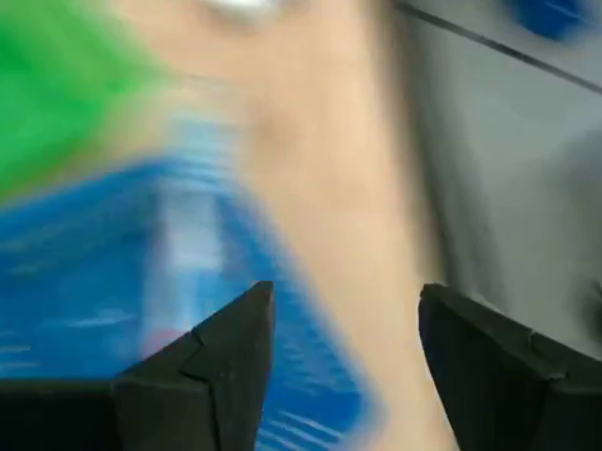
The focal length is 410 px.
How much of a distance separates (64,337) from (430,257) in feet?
0.789

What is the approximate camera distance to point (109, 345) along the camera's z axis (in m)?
0.190

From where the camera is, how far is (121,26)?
0.253 meters

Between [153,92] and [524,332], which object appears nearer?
[524,332]

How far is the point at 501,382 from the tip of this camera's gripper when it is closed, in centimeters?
4.7

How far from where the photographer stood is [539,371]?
0.060 metres

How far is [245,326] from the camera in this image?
7.8cm

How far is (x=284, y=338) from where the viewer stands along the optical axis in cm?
18.1

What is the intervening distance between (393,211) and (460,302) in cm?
21.8

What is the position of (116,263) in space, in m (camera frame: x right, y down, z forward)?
(-0.091, 0.019, 0.201)

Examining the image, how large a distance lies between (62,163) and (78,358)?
10.0 cm

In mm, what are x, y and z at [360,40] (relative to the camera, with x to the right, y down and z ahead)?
(51, -160, 350)

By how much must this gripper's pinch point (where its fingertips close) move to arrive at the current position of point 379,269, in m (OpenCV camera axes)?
(0.042, 0.012, 0.172)

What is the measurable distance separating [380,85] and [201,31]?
0.151 metres

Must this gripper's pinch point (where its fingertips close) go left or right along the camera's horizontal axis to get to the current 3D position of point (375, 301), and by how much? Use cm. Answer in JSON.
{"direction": "right", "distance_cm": 3.8}

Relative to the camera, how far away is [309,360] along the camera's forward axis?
0.180 m

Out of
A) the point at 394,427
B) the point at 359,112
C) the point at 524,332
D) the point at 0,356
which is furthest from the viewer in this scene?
the point at 359,112

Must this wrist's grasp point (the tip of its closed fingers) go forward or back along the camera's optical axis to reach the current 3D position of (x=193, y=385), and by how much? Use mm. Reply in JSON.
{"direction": "back", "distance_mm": 53}

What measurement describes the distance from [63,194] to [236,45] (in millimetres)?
169

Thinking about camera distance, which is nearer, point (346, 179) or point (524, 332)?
point (524, 332)

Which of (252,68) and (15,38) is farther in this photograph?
(252,68)

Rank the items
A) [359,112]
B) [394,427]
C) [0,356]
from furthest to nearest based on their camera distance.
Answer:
[359,112]
[394,427]
[0,356]

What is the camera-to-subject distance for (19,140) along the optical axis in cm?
20.6

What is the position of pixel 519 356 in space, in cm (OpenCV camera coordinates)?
(3.5, 2.1, 6.5)

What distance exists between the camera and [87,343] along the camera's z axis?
0.187 metres

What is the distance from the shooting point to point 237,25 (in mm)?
295
